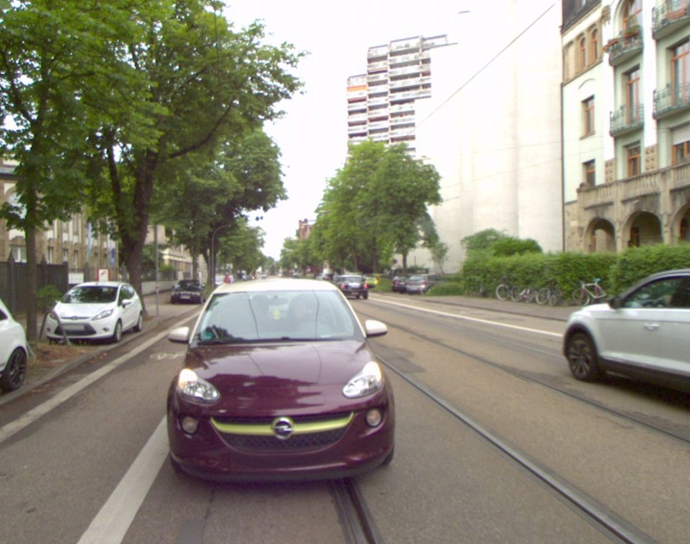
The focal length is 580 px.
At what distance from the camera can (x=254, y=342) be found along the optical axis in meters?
5.86

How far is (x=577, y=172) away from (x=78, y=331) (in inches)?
1166

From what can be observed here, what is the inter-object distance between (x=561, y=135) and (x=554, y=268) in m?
20.6

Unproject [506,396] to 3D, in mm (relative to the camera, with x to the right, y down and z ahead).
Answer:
(2034, 1631, 7817)

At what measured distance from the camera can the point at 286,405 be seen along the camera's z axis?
154 inches

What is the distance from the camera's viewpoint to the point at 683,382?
619cm

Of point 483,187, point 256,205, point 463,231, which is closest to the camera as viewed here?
point 256,205

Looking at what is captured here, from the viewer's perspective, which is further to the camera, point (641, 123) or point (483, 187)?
point (483, 187)

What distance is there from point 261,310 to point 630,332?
14.5ft

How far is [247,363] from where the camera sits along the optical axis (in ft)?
15.0

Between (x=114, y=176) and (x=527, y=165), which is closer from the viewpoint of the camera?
(x=114, y=176)

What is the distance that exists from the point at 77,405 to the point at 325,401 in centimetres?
510

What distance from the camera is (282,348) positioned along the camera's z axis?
5.71 m

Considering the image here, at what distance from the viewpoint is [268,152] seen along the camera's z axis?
4381 cm

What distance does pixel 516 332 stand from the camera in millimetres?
15900

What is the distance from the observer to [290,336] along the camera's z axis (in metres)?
5.79

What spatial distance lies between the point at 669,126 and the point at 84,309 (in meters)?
24.7

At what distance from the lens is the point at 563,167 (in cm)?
3596

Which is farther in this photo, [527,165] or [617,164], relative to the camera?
[527,165]

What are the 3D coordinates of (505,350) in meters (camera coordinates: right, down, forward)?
(3.16, 1.60, 12.30)

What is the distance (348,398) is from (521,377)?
5846mm

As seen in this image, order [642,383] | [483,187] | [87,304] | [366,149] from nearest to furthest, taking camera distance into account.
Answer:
[642,383] < [87,304] < [483,187] < [366,149]

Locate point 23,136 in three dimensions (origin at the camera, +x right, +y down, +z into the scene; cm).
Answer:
(-605, -252, 1027)
